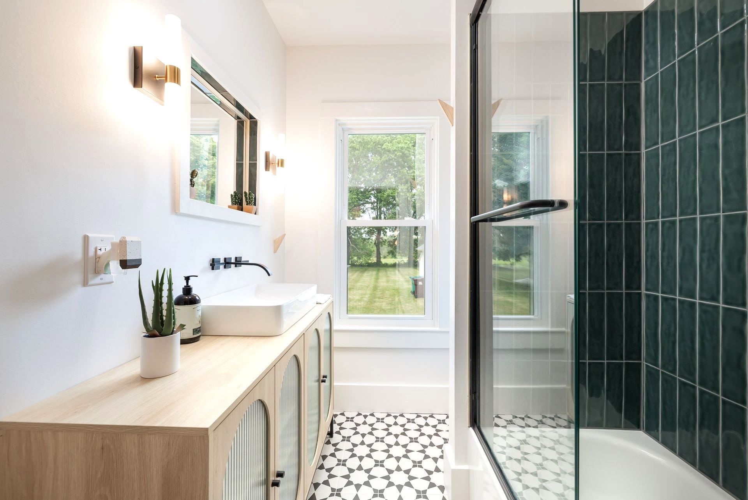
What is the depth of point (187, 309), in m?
1.18
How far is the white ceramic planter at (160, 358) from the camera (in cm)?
87.6
